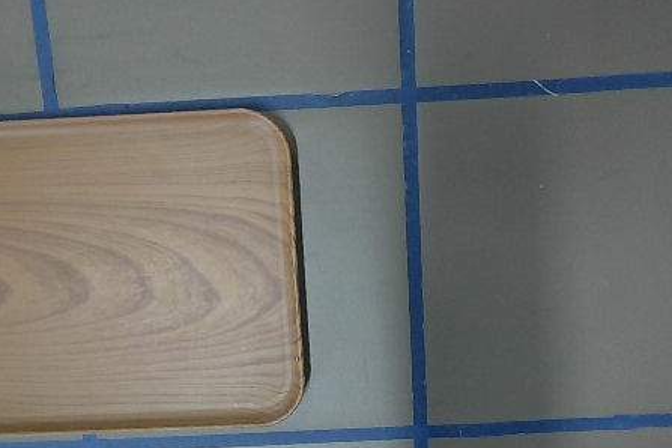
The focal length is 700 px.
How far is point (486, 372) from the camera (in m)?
0.500
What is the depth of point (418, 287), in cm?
49.1
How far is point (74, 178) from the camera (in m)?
0.482
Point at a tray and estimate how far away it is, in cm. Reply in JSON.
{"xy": [89, 272], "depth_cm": 49.2}
